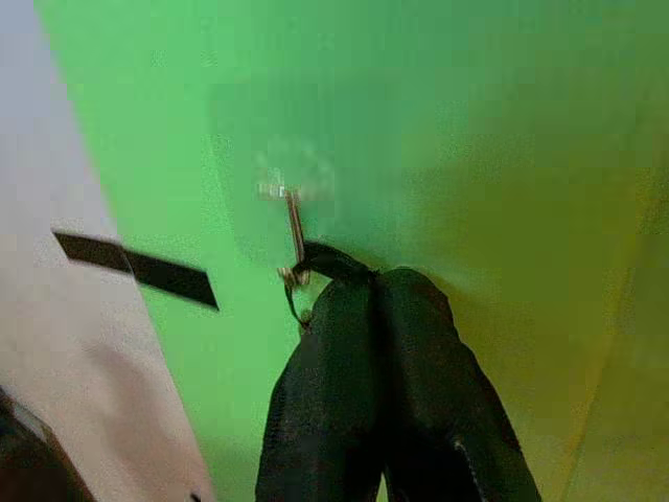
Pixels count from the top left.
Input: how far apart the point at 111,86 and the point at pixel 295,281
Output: 3.2 inches.
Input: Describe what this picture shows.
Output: A dark gripper holds a black strap or loop beside a small metal hook on a clear patch, against a green and yellowish surface with a strip of black tape at its left edge.
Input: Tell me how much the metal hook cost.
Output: The photo can't show what the hook cost.
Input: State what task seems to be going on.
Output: The gripper seems to be hanging a black loop on a hook or taking it off.
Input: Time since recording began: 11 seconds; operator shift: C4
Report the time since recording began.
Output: 11 seconds
